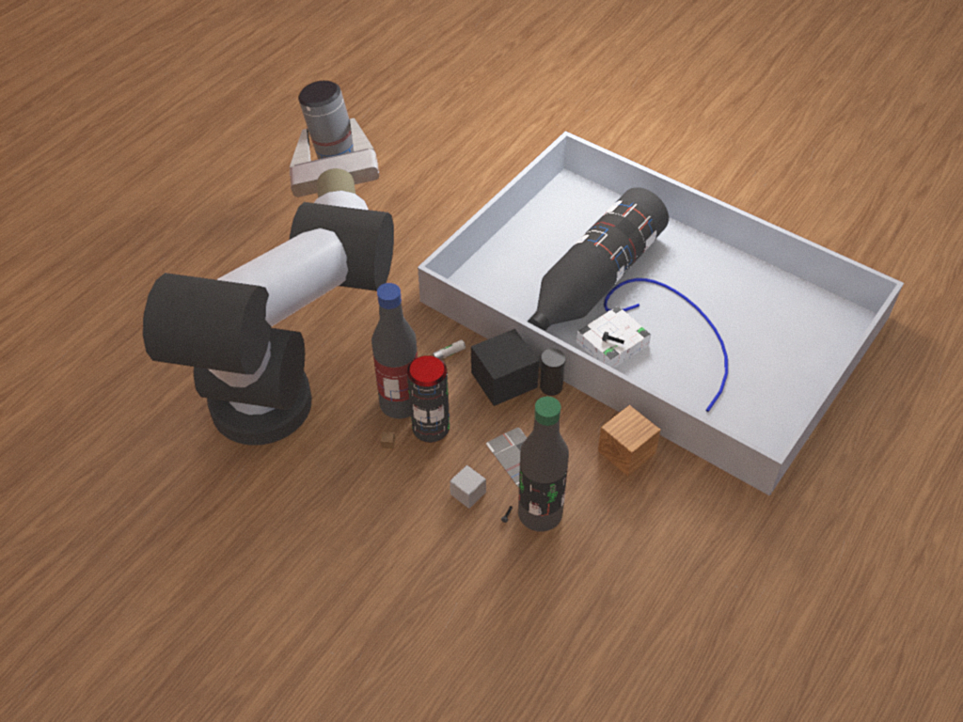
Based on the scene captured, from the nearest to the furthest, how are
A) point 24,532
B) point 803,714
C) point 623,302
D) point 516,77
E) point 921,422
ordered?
point 803,714 < point 24,532 < point 921,422 < point 623,302 < point 516,77

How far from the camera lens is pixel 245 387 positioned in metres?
1.41

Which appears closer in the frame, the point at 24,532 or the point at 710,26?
the point at 24,532

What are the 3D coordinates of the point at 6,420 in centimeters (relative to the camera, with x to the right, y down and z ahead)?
(-67.6, 8.5, 151.6)

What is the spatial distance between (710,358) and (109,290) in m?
0.94

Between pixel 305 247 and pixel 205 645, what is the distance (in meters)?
0.51

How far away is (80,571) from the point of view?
4.471 ft

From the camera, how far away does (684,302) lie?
65.06 inches

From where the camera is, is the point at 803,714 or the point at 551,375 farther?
the point at 551,375

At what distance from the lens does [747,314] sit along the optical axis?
1.64 metres

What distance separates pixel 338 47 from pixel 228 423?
0.94 m

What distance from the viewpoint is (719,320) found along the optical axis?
1628 millimetres

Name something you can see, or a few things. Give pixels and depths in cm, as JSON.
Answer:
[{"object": "battery", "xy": [449, 350], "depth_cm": 157.9}, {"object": "block", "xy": [628, 440], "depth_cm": 142.0}]

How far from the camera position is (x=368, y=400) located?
1537mm

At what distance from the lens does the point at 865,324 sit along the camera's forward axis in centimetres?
162.1

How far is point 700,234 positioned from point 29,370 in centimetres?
106.4

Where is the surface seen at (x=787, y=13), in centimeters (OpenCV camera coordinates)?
(62.1, -70.5, 216.4)

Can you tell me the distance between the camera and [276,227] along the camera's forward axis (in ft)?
5.80
